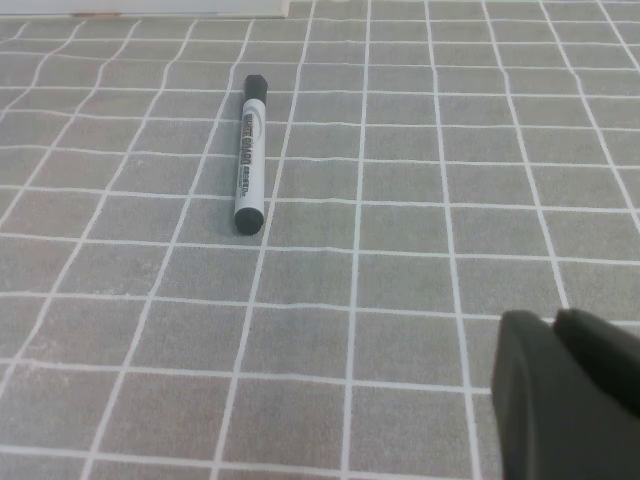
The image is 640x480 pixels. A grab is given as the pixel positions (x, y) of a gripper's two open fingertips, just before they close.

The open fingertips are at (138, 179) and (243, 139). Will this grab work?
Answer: No

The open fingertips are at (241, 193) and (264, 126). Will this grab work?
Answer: No

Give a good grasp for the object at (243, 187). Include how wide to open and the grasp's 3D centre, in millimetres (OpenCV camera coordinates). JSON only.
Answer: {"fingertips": [[223, 152], [283, 149]], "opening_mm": 37, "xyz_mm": [-36, -59, 369]}

